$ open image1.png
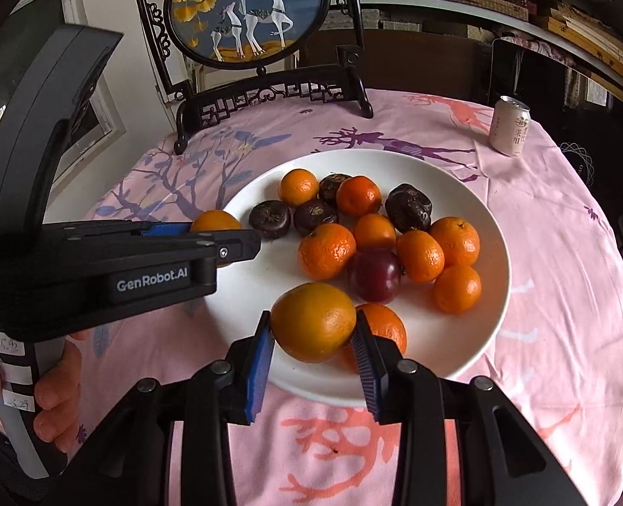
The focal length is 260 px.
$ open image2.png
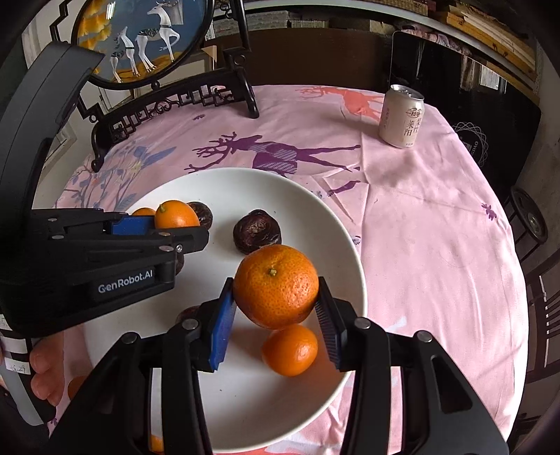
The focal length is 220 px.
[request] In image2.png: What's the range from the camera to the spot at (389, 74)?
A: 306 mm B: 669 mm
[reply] B
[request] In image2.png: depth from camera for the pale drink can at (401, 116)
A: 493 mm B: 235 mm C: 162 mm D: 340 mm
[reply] B
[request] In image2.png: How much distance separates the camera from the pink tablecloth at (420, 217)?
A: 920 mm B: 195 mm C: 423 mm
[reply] B
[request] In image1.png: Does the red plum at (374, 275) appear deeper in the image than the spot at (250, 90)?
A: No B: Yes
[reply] A
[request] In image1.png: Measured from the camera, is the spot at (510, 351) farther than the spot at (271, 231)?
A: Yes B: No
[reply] B
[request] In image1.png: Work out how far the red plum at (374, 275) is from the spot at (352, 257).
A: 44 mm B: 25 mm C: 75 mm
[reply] B
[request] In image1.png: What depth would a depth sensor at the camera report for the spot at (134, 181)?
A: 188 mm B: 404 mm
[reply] B
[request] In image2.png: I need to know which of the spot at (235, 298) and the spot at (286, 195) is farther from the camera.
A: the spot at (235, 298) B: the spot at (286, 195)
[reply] B
